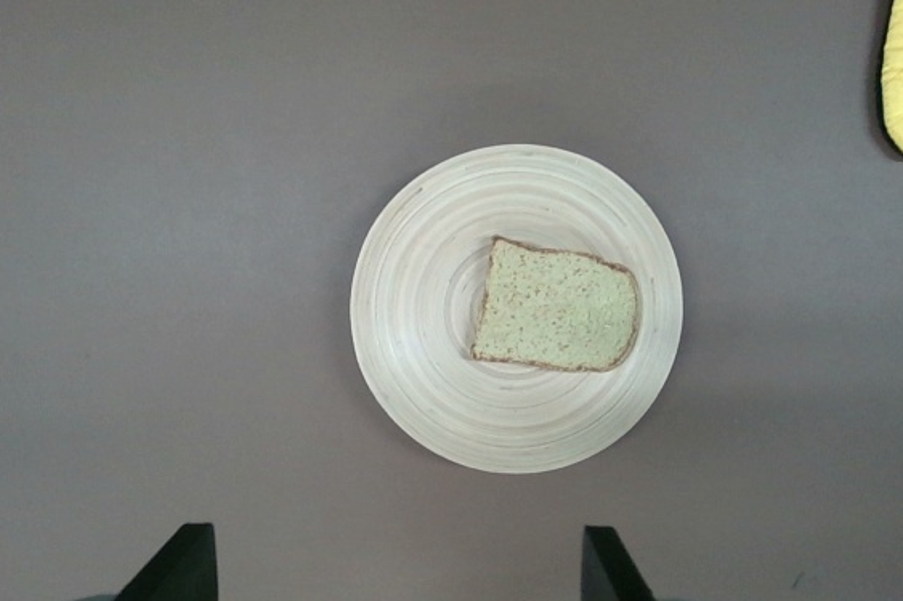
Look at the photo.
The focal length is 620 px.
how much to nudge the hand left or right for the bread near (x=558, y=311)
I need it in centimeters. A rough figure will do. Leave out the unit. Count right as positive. 12
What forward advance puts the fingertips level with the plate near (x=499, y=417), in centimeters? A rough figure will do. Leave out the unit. 43
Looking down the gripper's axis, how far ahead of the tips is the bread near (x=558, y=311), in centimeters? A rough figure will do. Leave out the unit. 41
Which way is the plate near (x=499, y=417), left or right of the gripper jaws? right
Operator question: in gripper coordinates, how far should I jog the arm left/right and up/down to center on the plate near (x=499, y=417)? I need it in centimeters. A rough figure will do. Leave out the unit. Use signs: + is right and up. 7, -6
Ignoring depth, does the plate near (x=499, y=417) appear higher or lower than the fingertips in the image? higher
